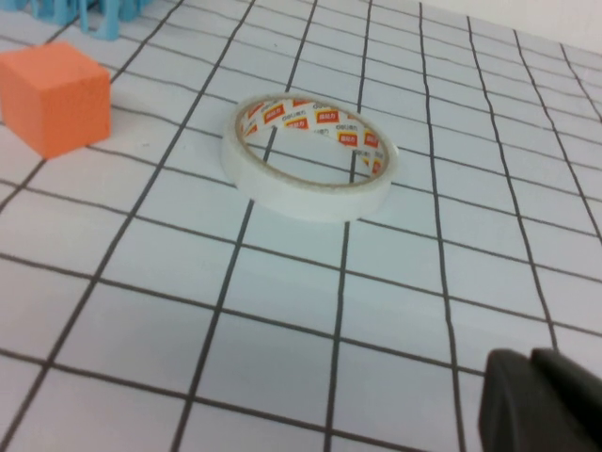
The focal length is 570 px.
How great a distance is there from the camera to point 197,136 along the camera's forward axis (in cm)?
33.2

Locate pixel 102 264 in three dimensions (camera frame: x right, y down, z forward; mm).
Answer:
(-82, 14, 246)

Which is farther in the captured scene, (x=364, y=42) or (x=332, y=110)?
(x=364, y=42)

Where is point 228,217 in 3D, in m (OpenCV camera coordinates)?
(-0.033, -0.008, 0.287)

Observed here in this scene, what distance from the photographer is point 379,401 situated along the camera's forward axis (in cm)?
22.8

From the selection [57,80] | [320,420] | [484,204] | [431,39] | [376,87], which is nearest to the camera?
[320,420]

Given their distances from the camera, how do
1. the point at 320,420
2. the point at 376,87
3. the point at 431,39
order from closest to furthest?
the point at 320,420 < the point at 376,87 < the point at 431,39

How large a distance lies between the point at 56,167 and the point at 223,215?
8.5cm

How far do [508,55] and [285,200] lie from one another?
37.1cm

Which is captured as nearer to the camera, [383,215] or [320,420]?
[320,420]

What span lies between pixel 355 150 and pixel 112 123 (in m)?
0.15

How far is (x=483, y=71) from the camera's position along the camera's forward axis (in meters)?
0.51

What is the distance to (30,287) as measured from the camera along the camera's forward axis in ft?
0.75

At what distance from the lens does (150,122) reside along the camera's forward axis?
0.33 m

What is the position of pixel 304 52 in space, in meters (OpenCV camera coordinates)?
(0.009, -0.142, 0.450)

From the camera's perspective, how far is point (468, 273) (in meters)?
0.30

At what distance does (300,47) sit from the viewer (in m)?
0.46

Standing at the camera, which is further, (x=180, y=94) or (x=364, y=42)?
(x=364, y=42)

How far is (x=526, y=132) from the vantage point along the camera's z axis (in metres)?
0.44

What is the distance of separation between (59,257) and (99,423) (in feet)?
0.26

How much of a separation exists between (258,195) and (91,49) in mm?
169

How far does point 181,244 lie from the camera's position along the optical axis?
0.870 ft

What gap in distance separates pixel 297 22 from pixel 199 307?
33.0cm
